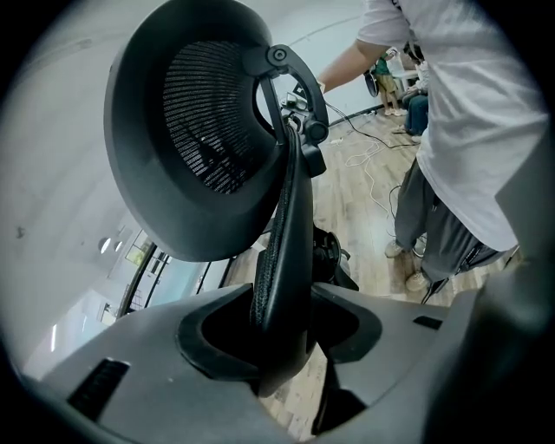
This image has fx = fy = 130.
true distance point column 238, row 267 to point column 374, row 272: 1.77 m
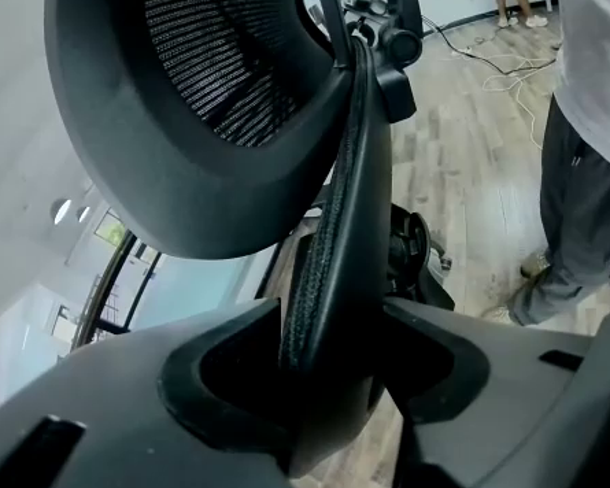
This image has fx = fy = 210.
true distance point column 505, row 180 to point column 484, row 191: 0.16 m
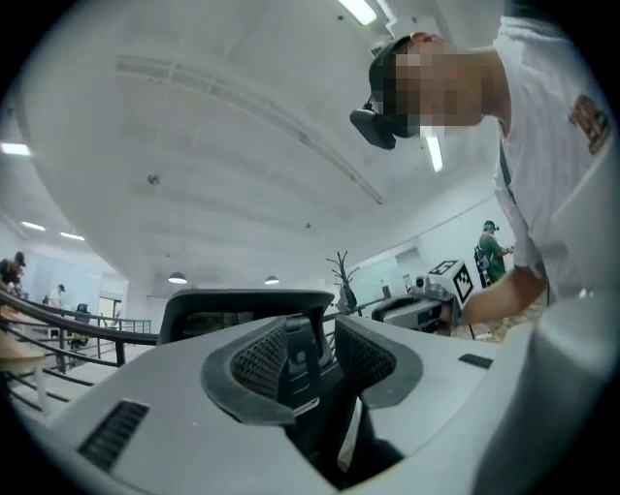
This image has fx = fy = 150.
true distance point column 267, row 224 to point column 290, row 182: 1.83 m
